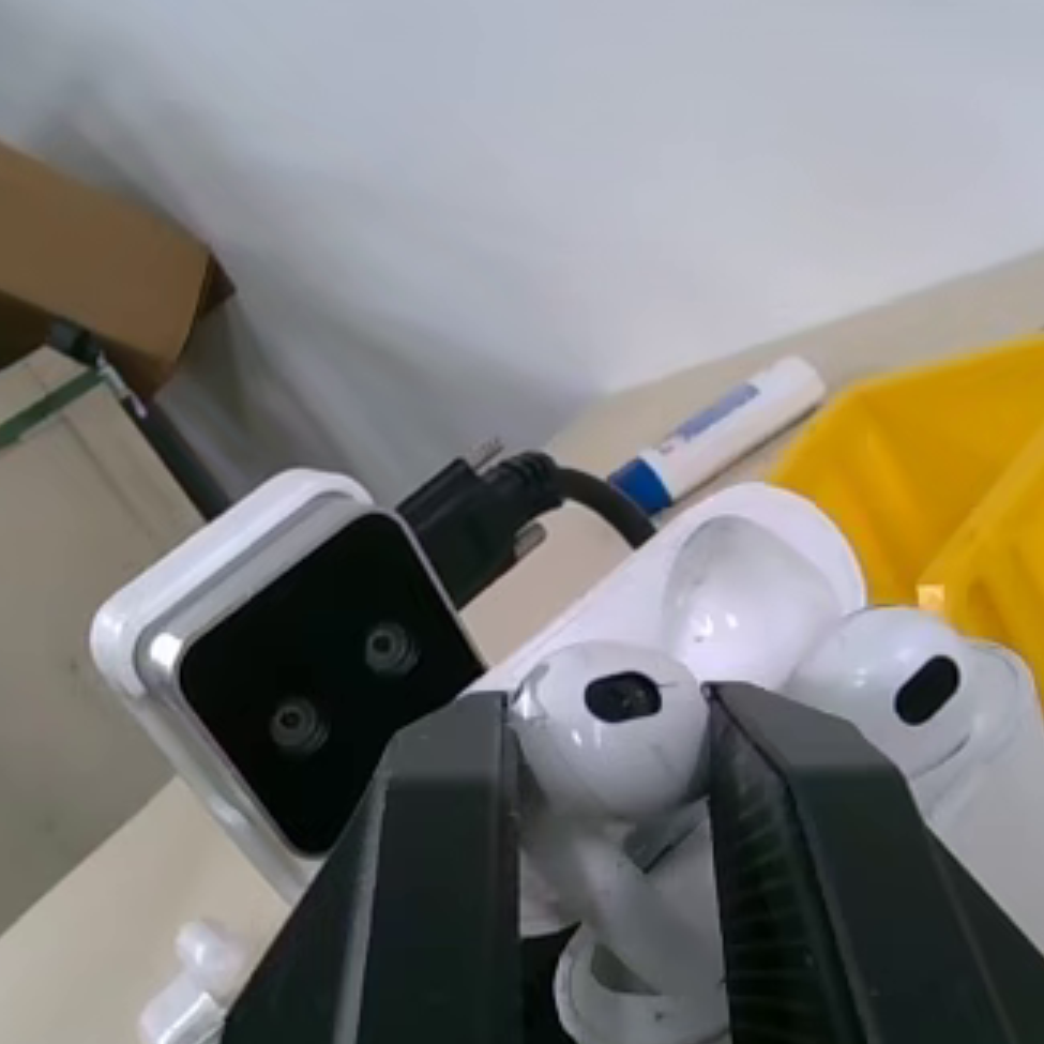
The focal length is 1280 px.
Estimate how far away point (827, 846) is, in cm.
7.2
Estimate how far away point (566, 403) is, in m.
1.03
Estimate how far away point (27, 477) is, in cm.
112.5
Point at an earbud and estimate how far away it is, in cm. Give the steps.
Position in the image: (884, 669)
Endpoints: (829, 634), (971, 729)
Size in the image = √((971 − 829)² + (729 − 634)²) = 171 px
True size ≈ 1.6 cm
Distance = focal length × true size / size in the image = 1280 × 1.6 / 171 = 12.0 cm
